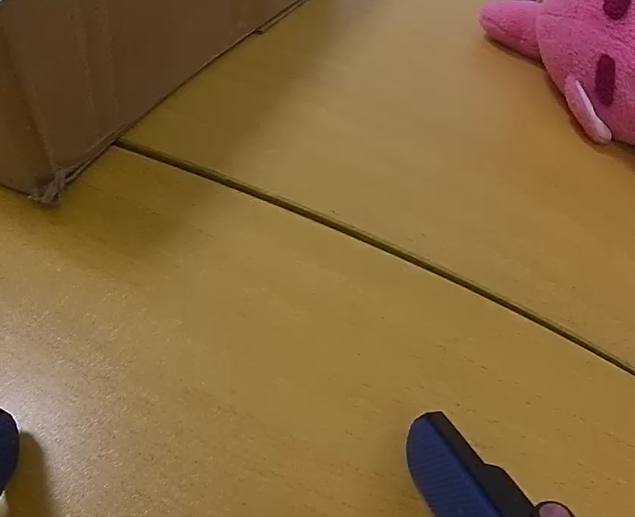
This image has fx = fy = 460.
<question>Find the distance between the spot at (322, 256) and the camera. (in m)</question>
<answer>0.147 m.</answer>
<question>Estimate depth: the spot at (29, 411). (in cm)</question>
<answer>9.7 cm.</answer>
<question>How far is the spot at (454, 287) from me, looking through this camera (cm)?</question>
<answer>15.0 cm.</answer>
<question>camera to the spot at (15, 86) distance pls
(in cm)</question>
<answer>10.5 cm.</answer>
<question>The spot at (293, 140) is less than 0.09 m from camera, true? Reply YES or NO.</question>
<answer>NO.</answer>
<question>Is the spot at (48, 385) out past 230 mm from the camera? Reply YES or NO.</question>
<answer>NO.</answer>
